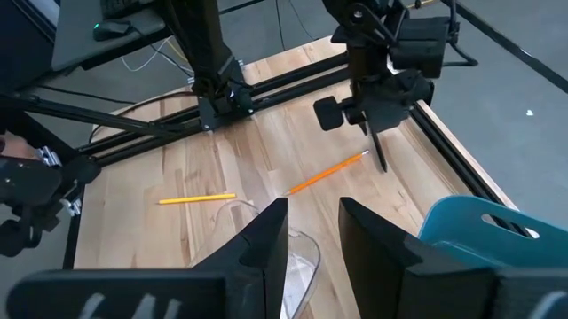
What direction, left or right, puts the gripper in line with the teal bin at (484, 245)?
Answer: right
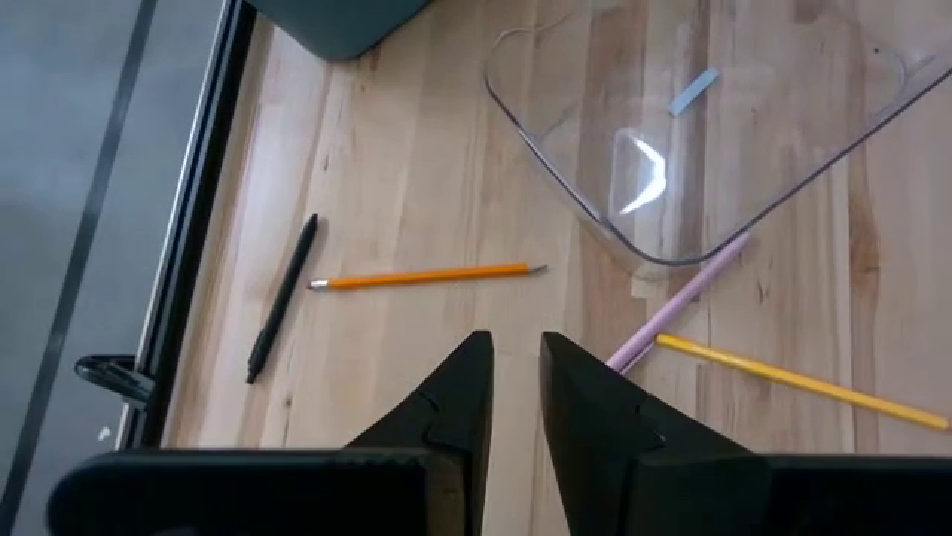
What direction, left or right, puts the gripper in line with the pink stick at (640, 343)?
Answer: right
